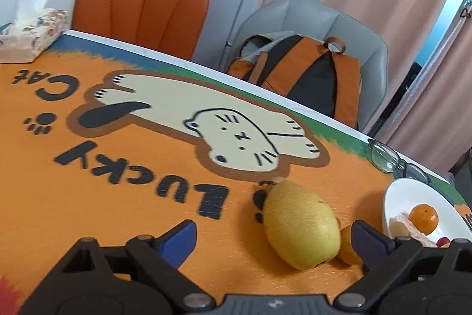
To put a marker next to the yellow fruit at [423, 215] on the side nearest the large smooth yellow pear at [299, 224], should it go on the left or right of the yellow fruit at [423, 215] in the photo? Left
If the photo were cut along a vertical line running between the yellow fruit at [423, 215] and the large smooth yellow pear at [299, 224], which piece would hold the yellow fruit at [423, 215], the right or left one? Right
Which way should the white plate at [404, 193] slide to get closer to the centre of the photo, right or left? Left
